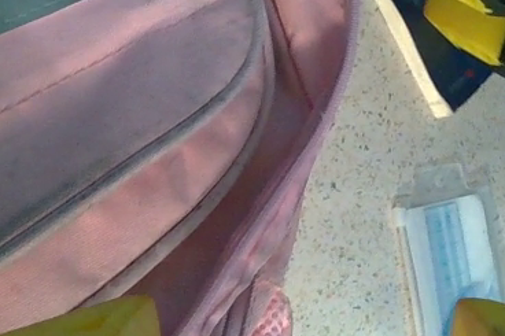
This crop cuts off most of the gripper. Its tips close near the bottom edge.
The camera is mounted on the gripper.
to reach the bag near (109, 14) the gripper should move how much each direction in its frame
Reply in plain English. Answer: Approximately 6 centimetres to the left, 3 centimetres up and 8 centimetres forward.
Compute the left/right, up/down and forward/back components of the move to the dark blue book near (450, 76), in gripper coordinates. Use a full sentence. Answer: Shift 10 centimetres to the right, 6 centimetres down and 27 centimetres forward.
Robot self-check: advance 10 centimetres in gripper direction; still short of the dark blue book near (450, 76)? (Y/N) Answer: Y
